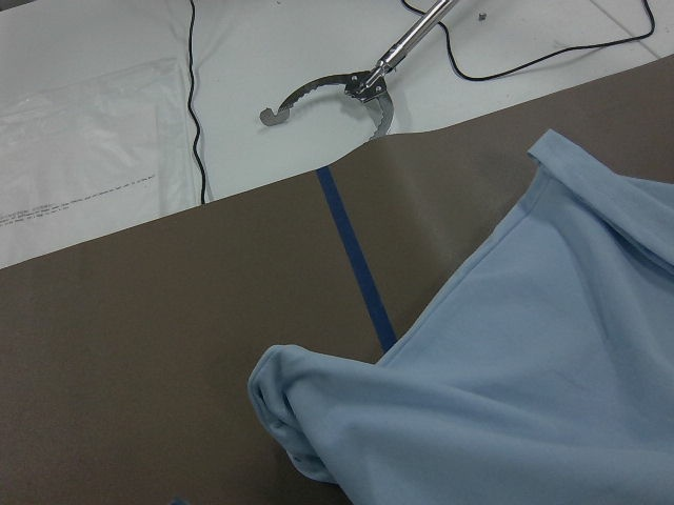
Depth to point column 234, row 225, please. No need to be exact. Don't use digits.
Fourteen inches

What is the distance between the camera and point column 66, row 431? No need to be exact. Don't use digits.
Twelve inches

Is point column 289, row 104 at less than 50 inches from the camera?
Yes

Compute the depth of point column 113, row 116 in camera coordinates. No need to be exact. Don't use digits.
Twenty-five inches

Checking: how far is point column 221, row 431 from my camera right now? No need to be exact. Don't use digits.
Eleven inches

